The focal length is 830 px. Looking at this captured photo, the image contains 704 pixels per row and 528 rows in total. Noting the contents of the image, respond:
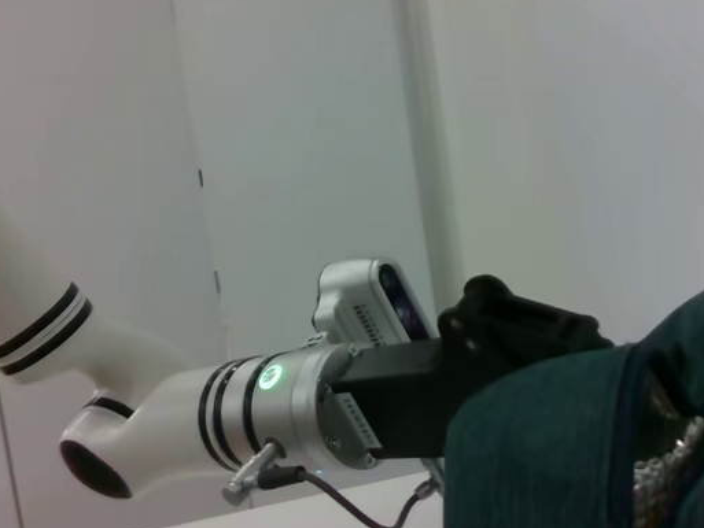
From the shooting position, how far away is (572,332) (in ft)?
0.984

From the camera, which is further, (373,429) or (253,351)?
(253,351)

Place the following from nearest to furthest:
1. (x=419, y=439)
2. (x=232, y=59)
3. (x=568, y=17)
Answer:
1. (x=419, y=439)
2. (x=568, y=17)
3. (x=232, y=59)

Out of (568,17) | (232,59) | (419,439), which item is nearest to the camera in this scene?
(419,439)

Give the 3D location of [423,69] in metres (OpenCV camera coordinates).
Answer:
(0.124, -0.338, 1.445)

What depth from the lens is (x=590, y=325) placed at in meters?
0.303

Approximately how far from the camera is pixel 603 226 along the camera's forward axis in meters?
0.917

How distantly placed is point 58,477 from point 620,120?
1147mm

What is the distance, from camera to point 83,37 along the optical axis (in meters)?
1.469

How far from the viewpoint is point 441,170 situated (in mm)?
1429

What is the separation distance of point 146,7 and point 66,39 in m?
0.146

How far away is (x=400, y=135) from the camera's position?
1474mm

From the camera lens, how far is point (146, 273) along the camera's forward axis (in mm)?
1485

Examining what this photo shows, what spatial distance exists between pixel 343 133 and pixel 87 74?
0.451 meters

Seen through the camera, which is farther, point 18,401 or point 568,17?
point 18,401

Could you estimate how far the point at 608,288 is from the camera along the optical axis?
922 millimetres

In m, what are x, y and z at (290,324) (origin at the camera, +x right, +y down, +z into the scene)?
(-0.111, 0.108, 1.491)

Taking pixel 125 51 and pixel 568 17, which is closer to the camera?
pixel 568 17

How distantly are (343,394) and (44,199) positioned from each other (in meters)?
1.246

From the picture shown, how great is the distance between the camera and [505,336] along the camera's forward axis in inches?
11.69

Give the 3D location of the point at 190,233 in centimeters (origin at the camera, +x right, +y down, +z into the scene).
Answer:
(-28.6, -5.3, 148.5)

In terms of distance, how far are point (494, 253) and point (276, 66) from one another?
0.534m

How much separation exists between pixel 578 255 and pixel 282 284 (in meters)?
0.645
